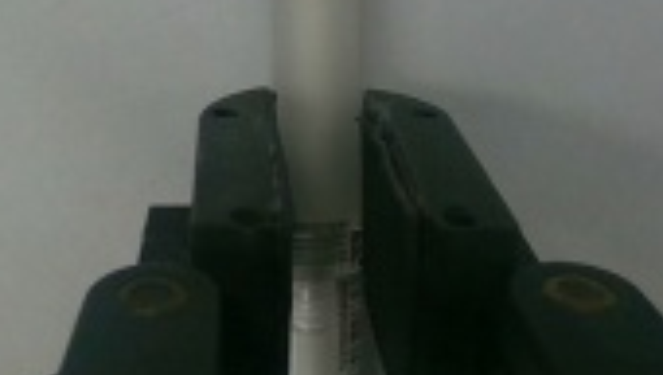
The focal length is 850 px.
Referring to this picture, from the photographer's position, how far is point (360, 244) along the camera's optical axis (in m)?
0.10

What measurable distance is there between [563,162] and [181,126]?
0.05 meters

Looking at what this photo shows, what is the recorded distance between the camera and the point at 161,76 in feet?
0.40

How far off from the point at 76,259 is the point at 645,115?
8.4cm

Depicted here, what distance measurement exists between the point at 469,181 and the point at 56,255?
7.5 cm

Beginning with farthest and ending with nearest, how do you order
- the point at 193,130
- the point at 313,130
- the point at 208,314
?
the point at 193,130 → the point at 313,130 → the point at 208,314

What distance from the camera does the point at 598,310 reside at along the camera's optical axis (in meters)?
0.07

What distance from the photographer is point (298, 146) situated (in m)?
0.10

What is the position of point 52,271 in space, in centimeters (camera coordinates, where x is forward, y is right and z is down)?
(13.3, -4.4, 1.3)

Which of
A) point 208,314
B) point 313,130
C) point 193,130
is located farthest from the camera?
point 193,130

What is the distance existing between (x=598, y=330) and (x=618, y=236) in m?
0.05

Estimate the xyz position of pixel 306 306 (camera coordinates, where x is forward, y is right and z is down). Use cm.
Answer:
(10.0, -0.3, 1.4)

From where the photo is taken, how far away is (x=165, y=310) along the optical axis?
0.231ft

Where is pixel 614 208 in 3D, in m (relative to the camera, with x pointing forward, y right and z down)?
(0.113, 0.036, 0.002)

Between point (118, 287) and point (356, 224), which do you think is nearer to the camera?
point (118, 287)

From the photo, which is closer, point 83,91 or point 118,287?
point 118,287

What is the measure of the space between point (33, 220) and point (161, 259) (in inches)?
2.29

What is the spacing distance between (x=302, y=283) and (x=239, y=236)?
25 millimetres

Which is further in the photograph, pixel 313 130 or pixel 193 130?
pixel 193 130

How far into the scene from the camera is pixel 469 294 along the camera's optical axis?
78mm

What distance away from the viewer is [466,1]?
0.11 m

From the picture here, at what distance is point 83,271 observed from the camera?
13.2 centimetres

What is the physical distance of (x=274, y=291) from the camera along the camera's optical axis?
0.08m
